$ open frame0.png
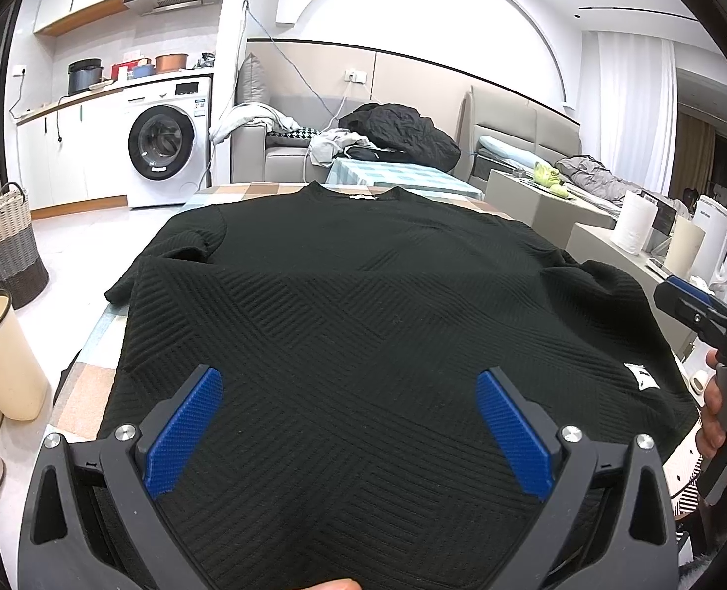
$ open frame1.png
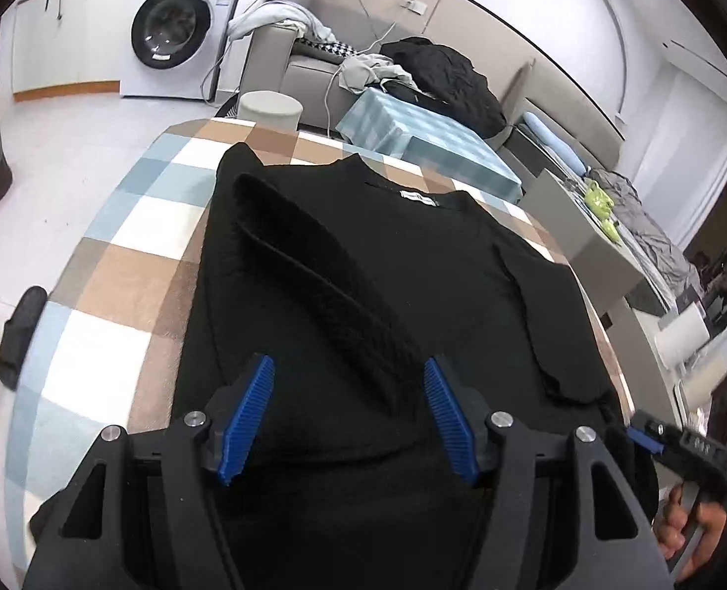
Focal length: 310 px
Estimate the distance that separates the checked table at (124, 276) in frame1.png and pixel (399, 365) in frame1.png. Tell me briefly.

Estimated: 234 mm.

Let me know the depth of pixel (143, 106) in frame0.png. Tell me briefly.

I'd estimate 1432 mm.

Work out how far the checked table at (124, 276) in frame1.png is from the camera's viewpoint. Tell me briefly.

It's 197 mm away.

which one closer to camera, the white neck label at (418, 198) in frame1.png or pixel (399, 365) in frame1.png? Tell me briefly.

Pixel (399, 365) in frame1.png is nearer.

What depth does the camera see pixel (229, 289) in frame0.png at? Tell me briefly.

Somewhere near 270 mm.

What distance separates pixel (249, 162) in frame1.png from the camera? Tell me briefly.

Approximately 283 mm.

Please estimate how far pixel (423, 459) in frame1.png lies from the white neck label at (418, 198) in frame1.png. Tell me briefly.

Close to 365 mm.

